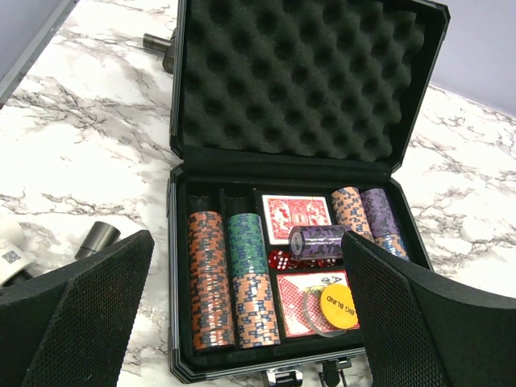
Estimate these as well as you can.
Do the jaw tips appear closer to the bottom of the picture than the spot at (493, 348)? No.
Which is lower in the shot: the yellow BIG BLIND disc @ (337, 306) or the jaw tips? In the shot, the yellow BIG BLIND disc @ (337, 306) appears lower than the jaw tips.
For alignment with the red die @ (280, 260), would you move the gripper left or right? Confirmed: right.
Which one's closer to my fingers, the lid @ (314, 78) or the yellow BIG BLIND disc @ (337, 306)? The yellow BIG BLIND disc.
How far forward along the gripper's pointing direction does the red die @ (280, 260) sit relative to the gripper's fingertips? Roughly 0.095 m.
